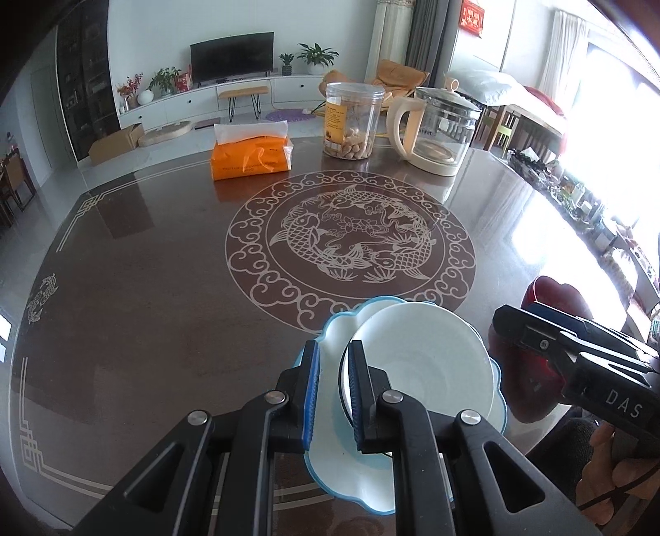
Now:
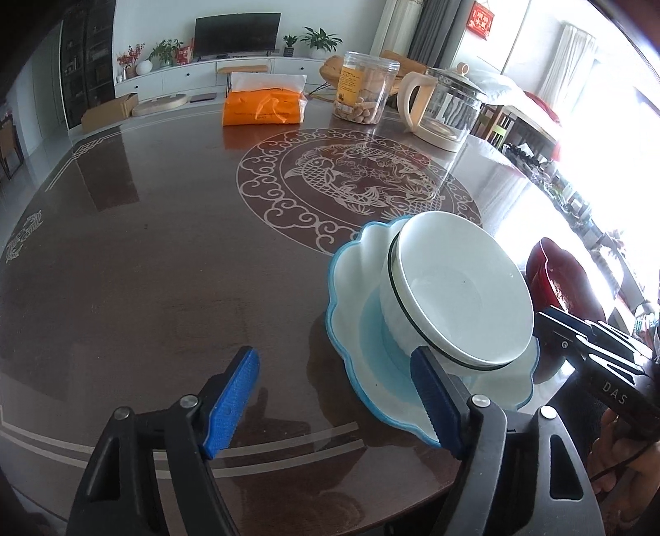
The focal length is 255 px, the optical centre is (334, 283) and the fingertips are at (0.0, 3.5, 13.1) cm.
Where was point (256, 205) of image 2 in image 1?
[243, 281]
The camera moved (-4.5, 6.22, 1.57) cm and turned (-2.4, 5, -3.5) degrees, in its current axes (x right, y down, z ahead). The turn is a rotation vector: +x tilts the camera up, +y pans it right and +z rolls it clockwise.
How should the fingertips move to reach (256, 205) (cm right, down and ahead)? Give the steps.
Match in image 1: (243, 281)
Lens distortion: too large to triangulate
Estimated depth ≈ 25.5 cm
Right of the camera ≈ -8.3 cm
Down from the camera ≈ -8.4 cm
Offset = (right, down, depth) − fingertips = (-8.3, -8.4, 25.5) − (0.0, 3.5, 13.1) = (-8.3, -11.9, 12.4) cm
Would closing now pinch that exact spot? no
